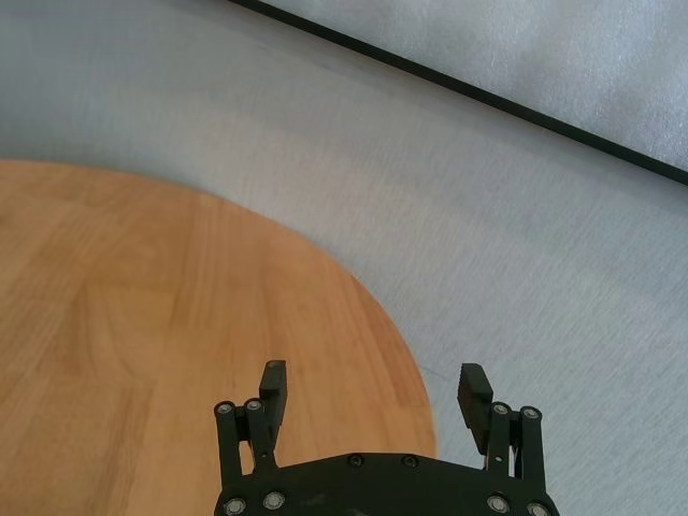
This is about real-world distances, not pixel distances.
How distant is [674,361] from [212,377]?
0.545m

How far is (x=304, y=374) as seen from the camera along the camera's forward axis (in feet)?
1.182

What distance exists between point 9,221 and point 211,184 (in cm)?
24.9

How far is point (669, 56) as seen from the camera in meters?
0.386

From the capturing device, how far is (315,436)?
310 mm

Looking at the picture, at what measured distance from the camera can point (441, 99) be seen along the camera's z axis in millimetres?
475

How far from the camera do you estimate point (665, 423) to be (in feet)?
1.807

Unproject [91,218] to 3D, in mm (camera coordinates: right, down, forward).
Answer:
(-269, -45, 449)

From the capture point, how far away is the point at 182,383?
1.018 ft

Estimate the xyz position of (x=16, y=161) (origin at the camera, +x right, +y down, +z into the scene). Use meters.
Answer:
(-0.386, -0.117, 0.496)

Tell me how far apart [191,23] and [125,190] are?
222 mm

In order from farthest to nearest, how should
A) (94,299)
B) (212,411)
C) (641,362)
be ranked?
(641,362) > (94,299) > (212,411)

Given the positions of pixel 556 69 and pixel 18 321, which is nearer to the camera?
pixel 18 321

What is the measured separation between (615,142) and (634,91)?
48 mm

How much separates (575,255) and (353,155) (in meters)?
0.293

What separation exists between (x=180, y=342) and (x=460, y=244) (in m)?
0.349

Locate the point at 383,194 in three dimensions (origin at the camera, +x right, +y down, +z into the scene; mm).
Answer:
(50, -84, 536)

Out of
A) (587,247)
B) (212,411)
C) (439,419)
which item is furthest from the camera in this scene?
(439,419)

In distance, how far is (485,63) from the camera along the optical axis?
429 millimetres

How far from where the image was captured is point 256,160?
565 mm

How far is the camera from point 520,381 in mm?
584

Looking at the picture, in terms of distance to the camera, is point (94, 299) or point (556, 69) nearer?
point (94, 299)
